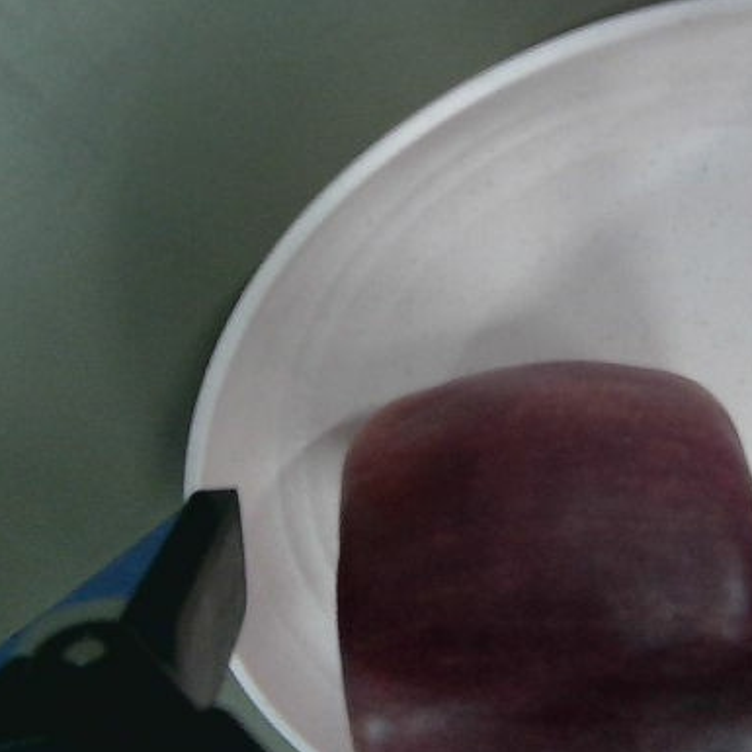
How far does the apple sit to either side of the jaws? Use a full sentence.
Lining my fingers up with the apple takes a sideways move of 0.3 cm to the right.
